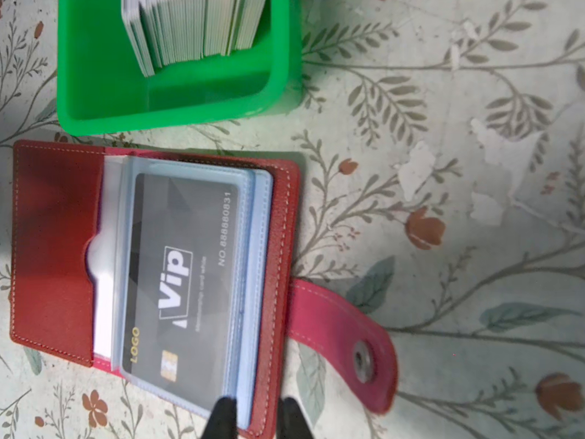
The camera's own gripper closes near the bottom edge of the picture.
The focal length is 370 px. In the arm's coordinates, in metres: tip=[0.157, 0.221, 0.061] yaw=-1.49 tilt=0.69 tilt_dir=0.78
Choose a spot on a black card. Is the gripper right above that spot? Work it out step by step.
Black card: pixel (185, 213)
Where the gripper would land: (317, 355)
Gap right in the image ~ -0.051 m
Gap up in the image ~ 0.050 m
Image right, in the arm's axes = (cos(yaw), sin(yaw)) = (cos(-1.49), sin(-1.49)) = (0.081, -0.997)
Image up, in the arm's axes = (-sin(yaw), cos(yaw)) = (0.997, 0.081)
Move = gap right * image right + gap up * image up = -0.051 * (0.081, -0.997) + 0.050 * (0.997, 0.081) = (0.046, 0.055) m
New position = tip + move = (0.157, 0.221) + (0.046, 0.055) = (0.203, 0.276) m
Distance to move = sqrt(0.046**2 + 0.055**2) = 0.072 m
Lined up (within 0.02 m)? 0.072 >= 0.02, so no
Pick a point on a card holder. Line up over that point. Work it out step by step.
Card holder: pixel (57, 172)
Where the gripper would land: (317, 355)
Gap right in the image ~ -0.128 m
Gap up in the image ~ 0.072 m
Image right, in the arm's axes = (cos(yaw), sin(yaw)) = (cos(-1.49), sin(-1.49)) = (0.081, -0.997)
Image up, in the arm's axes = (-sin(yaw), cos(yaw)) = (0.997, 0.081)
Move = gap right * image right + gap up * image up = -0.128 * (0.081, -0.997) + 0.072 * (0.997, 0.081) = (0.061, 0.133) m
New position = tip + move = (0.157, 0.221) + (0.061, 0.133) = (0.218, 0.354) m
Distance to move = sqrt(0.061**2 + 0.133**2) = 0.146 m
Lined up before moving (within 0.02 m)? 0.146 >= 0.02, so no
